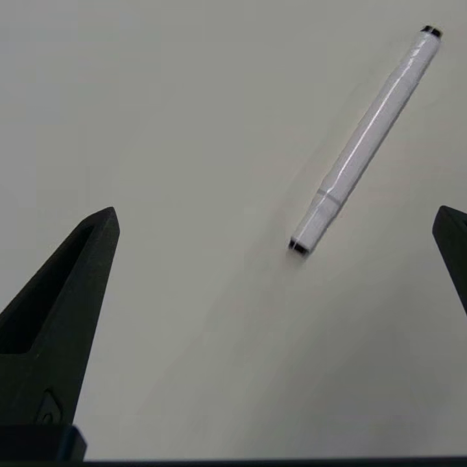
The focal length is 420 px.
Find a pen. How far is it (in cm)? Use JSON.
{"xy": [366, 137], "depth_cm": 24.2}
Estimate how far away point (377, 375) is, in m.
0.244
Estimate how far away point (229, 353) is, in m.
0.260
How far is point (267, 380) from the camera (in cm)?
25.4
